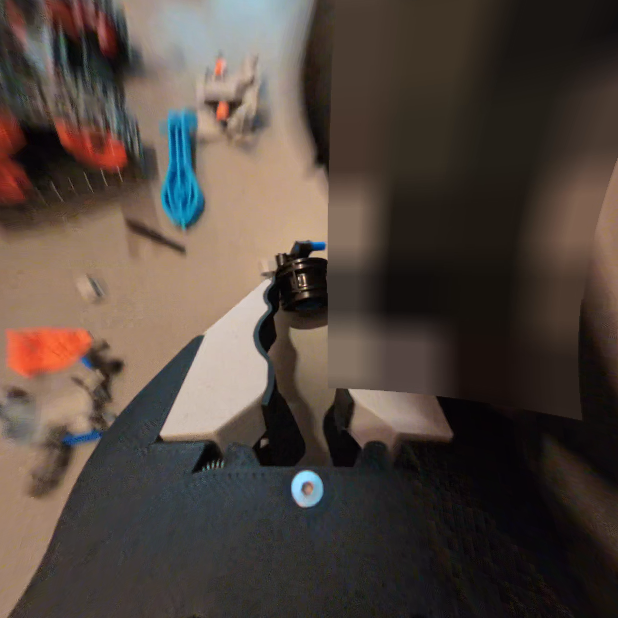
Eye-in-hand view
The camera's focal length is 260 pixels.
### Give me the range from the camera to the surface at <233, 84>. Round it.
18 cm.

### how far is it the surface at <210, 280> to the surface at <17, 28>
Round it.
16 cm.

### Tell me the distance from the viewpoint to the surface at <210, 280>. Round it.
16 cm.

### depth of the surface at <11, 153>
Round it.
17 cm.

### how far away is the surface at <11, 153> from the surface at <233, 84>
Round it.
16 cm.

